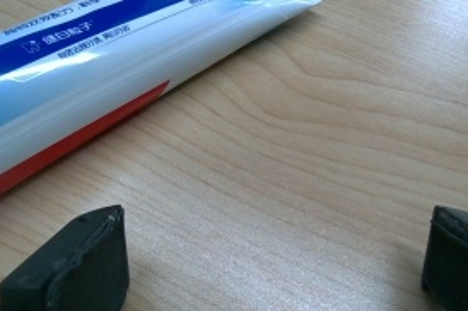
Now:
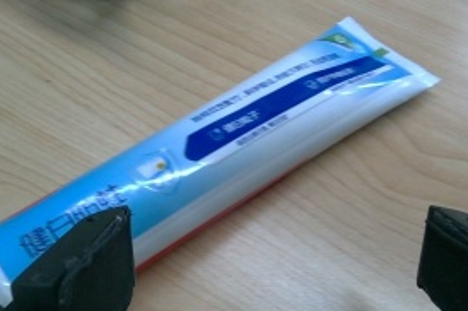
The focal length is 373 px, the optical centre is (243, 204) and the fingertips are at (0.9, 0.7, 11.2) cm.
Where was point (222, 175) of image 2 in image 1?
[40, 94]
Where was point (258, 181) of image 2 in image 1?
[97, 106]
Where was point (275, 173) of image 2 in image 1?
[122, 96]
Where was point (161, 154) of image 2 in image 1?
out of view
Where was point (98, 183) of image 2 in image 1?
out of view
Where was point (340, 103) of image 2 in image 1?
[202, 15]
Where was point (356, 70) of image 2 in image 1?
out of view
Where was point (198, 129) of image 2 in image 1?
[9, 41]
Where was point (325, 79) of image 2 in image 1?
out of view
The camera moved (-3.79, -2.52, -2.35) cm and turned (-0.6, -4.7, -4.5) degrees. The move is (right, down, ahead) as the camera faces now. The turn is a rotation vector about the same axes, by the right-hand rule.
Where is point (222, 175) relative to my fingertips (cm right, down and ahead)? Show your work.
In image 1: (40, 94)
Lens distortion: small
Corrected for the turn = (40, 94) rotated by (0.6, 4.7, 4.5) degrees = (86, 80)
Shift in x = 86 − 222 = -136 px
Pixels from centre = 86 − 243 = -157 px
Depth = (focal length × move right − pixels from centre × move ahead) ÷ shift = (373 × (-3.79) − (-157) × (-2.35)) ÷ (-136) = (-1413.67 − 368.95) ÷ (-136) = -1782.62 ÷ (-136) = 13.1 cm
Right of the camera = (x − centre x) × depth ÷ focal length = (222 − 243) × 13.1 ÷ 373 = -0.7 cm
Down from the camera = (y − centre y) × depth ÷ focal length = (175 − 204) × 13.1 ÷ 373 = -1.0 cm
Offset = (right, down, depth) − fingertips = (-0.7, -1.0, 13.1) − (0.9, 0.7, 11.2) = (-1.6, -1.7, 1.9) cm
If I closed now, would that point be between the fingertips? no
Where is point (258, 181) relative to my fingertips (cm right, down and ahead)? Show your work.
In image 1: (97, 106)
Lens distortion: small
Corrected for the turn = (97, 106) rotated by (0.6, 4.7, 4.5) degrees = (139, 95)
Shift in x = 139 − 258 = -119 px
Pixels from centre = 139 − 243 = -104 px
Depth = (focal length × move right − pixels from centre × move ahead) ÷ shift = (373 × (-3.79) − (-104) × (-2.35)) ÷ (-119) = (-1413.67 − 244.4) ÷ (-119) = -1658.07 ÷ (-119) = 13.9 cm
Right of the camera = (x − centre x) × depth ÷ focal length = (258 − 243) × 13.9 ÷ 373 = 0.6 cm
Down from the camera = (y − centre y) × depth ÷ focal length = (181 − 204) × 13.9 ÷ 373 = -0.9 cm
Offset = (right, down, depth) − fingertips = (0.6, -0.9, 13.9) − (0.9, 0.7, 11.2) = (-0.3, -1.6, 2.7) cm
If I closed now, would that point be between the fingertips? no
